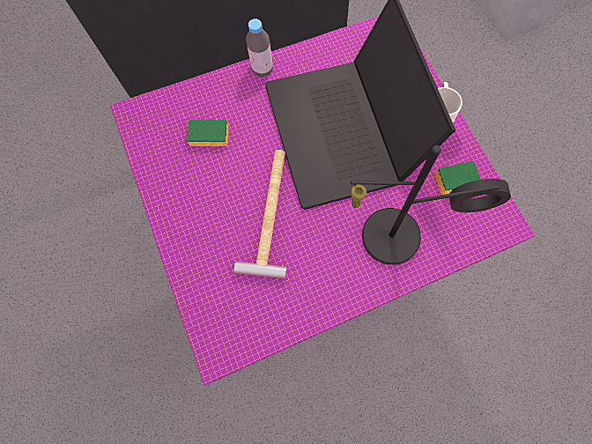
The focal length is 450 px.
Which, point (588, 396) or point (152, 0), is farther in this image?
point (588, 396)

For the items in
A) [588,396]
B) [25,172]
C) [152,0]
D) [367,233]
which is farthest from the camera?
[25,172]

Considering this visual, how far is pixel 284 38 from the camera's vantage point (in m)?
1.613

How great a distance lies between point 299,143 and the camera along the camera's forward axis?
1.086 metres

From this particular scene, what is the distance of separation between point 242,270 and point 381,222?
32.6 cm

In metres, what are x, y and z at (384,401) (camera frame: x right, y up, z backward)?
(0.353, -0.715, -1.771)

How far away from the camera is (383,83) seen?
1.045 metres

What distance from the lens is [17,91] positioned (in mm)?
2321

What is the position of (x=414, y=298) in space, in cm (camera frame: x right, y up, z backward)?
(50.9, -32.8, -189.9)

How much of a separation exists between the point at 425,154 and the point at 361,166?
0.172 metres

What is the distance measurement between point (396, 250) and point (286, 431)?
1.103 m

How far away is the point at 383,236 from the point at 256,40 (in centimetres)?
53.8

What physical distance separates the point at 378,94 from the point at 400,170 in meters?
0.197

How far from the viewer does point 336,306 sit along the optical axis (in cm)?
96.6

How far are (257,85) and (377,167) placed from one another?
377 mm

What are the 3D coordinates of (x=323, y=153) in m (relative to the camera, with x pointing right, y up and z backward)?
(0.067, 0.163, -1.074)

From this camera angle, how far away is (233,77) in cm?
116.9

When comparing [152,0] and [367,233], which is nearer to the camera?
[367,233]

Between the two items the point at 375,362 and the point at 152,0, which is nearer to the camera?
the point at 152,0

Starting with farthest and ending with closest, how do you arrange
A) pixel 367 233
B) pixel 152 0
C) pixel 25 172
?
1. pixel 25 172
2. pixel 152 0
3. pixel 367 233

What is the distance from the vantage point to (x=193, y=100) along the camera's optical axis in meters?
1.150

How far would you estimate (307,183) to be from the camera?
105.1 centimetres

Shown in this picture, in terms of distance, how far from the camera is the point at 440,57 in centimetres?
230.1
